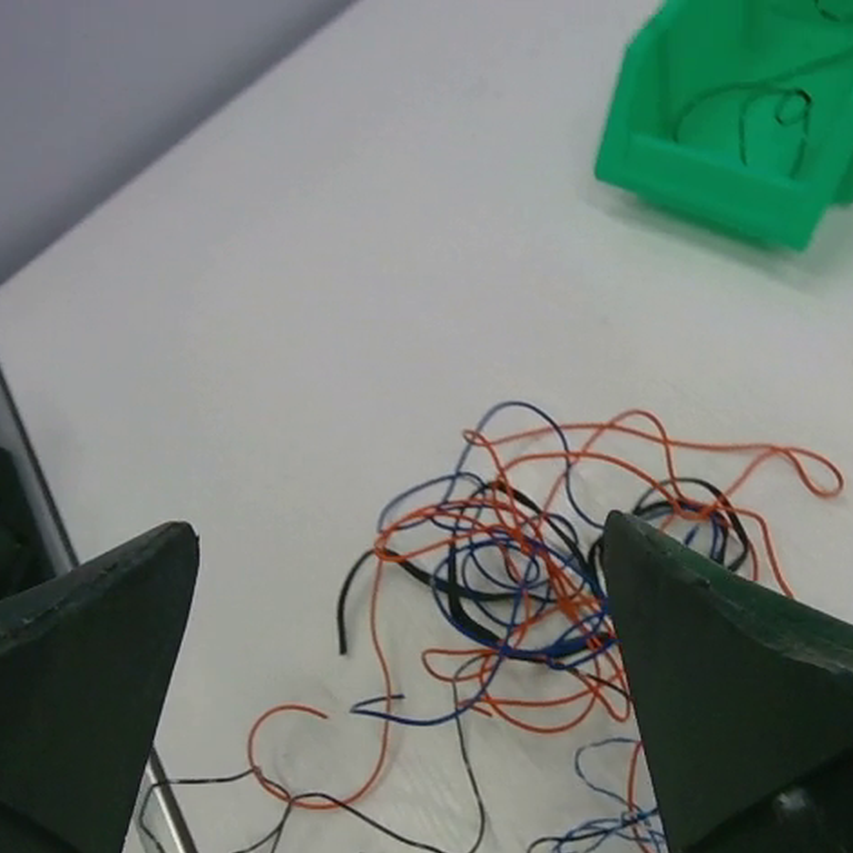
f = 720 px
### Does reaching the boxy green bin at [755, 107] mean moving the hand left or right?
My answer: right.

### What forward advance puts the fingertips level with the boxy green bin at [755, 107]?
30.4 cm.

